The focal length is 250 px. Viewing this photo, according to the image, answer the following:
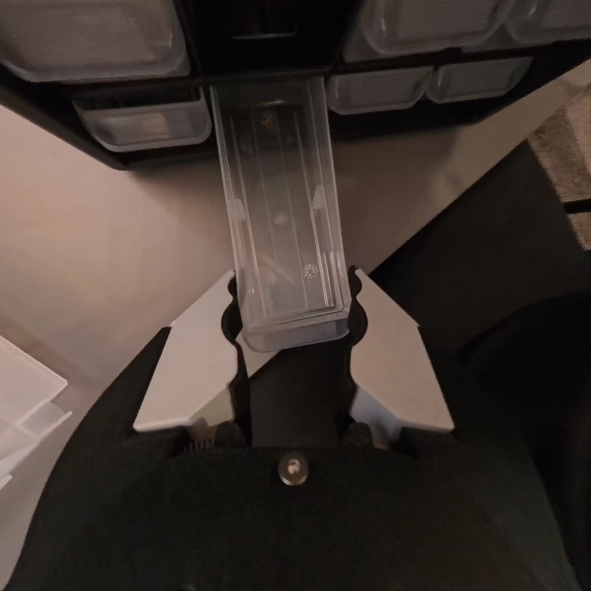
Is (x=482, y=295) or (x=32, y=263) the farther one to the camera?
(x=482, y=295)

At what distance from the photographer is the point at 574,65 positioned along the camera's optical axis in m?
0.126

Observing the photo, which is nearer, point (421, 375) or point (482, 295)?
point (421, 375)

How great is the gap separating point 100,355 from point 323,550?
20.9 centimetres

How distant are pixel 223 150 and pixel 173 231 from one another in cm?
7.4

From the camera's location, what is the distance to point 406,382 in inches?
2.77

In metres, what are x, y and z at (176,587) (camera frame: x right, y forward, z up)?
(-0.017, 0.036, -0.043)

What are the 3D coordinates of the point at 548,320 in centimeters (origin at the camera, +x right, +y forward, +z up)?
(22.0, 21.6, -2.2)

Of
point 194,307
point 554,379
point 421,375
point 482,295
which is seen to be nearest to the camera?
point 421,375

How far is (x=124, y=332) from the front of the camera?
0.608 feet

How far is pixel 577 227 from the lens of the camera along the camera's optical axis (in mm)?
1030

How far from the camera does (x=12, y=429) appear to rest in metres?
0.134

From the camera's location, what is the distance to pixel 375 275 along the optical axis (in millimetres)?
214

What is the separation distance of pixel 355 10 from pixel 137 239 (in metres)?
0.172

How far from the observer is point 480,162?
0.673 feet

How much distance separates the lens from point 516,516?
46mm

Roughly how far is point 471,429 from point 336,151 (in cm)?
19.0
